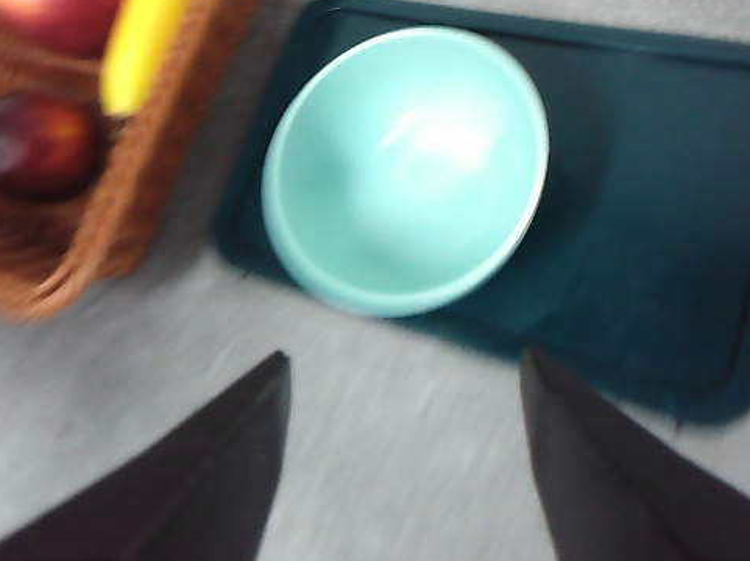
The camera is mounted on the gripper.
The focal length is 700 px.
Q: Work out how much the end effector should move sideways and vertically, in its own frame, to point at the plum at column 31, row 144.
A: Left by 18.7cm; down by 2.9cm.
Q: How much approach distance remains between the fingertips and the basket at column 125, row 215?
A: ~20.6cm.
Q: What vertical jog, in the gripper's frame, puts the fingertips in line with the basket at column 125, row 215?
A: Down by 5.4cm.
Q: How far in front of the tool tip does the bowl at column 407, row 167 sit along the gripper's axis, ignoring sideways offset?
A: ~22.2cm.
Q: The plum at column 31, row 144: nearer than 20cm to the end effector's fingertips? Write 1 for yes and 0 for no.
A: 0
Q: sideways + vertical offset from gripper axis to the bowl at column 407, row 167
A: Right by 0.2cm; down by 3.5cm.
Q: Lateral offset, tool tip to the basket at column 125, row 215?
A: Left by 13.2cm.
